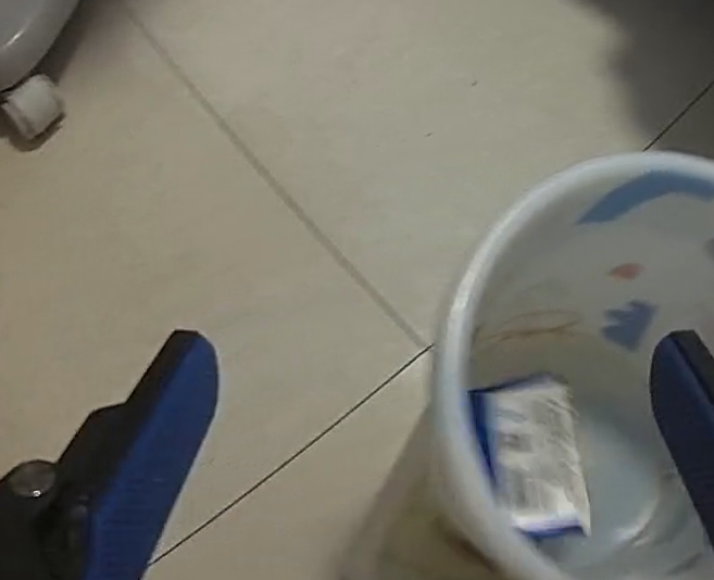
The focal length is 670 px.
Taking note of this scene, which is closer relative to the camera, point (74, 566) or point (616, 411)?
point (74, 566)

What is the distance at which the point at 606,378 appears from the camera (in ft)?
1.299

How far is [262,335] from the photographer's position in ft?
1.807

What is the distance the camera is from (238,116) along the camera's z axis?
63.4cm

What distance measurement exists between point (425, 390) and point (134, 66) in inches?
17.73

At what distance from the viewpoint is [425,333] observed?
1.795ft

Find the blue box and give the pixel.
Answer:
(531, 448)

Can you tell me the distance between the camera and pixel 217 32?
680 mm

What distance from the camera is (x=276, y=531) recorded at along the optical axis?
489mm

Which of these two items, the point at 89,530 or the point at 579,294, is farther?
the point at 579,294

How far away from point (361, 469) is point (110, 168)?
0.365 meters

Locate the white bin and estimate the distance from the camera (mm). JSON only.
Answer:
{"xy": [623, 454], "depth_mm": 378}

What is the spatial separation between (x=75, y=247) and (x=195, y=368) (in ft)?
1.737

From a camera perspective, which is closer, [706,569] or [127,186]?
[706,569]

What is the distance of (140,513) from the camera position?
0.088 metres

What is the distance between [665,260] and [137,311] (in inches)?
16.80

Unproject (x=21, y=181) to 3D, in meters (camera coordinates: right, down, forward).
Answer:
(-0.341, -0.095, 0.610)

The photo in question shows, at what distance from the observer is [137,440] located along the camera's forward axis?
0.090 metres

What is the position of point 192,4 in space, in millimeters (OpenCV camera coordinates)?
(-195, -316, 699)
